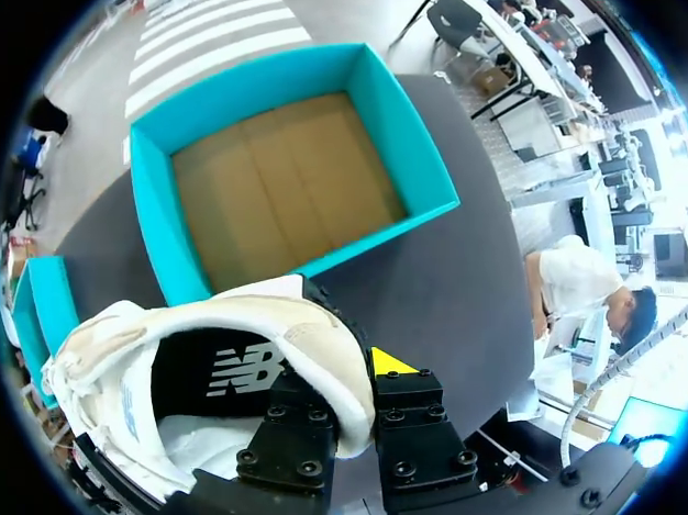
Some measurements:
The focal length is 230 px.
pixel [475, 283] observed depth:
447 millimeters.
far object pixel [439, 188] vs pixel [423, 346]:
Pixel [423, 346].
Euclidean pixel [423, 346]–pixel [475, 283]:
179 millimeters.
